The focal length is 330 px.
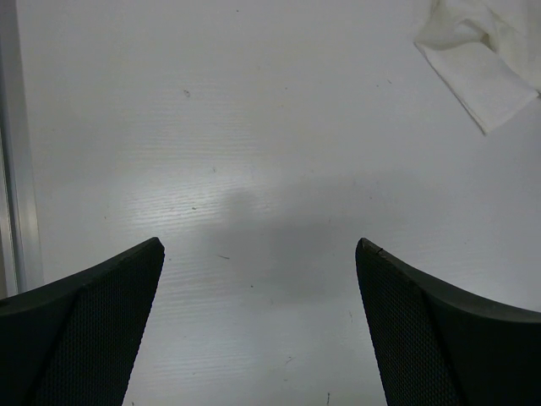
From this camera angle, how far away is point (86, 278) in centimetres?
9.6

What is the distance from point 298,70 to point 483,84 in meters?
0.209

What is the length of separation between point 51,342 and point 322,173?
299 millimetres

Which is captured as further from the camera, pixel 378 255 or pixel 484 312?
pixel 378 255

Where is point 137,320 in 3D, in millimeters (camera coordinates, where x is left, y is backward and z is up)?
(48, -120, -42)

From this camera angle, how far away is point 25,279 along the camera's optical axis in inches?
12.60

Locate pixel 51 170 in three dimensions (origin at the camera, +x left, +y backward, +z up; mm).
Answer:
(212, -320, 35)

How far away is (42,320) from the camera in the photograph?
71 mm

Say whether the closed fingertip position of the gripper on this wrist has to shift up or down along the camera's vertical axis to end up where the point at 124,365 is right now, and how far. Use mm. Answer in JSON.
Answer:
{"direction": "down", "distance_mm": 37}

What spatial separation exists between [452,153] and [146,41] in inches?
13.44

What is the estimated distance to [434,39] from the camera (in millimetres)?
360

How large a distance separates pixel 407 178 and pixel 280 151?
0.462 feet

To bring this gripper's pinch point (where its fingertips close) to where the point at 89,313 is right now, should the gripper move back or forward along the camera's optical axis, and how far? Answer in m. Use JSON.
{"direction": "back", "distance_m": 0.061}

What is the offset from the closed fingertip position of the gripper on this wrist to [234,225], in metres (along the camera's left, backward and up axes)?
(0.030, -0.188, -0.003)

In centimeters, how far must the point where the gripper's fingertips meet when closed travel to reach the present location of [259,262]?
19.5

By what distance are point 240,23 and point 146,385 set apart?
378mm

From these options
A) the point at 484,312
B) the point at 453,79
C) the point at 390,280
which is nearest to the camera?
the point at 484,312

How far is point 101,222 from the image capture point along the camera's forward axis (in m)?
0.324

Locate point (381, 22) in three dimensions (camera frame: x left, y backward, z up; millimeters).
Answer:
(-120, -354, 198)

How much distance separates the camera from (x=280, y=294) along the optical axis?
34.2 centimetres

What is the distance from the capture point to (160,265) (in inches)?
5.74

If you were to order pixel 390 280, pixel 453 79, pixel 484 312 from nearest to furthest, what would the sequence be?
pixel 484 312, pixel 390 280, pixel 453 79

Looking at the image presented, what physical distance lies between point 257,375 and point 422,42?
0.396 m

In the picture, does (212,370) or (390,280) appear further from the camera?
(212,370)

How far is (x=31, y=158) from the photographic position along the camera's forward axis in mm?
318

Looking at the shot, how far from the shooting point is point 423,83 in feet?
1.176

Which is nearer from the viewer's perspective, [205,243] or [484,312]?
[484,312]
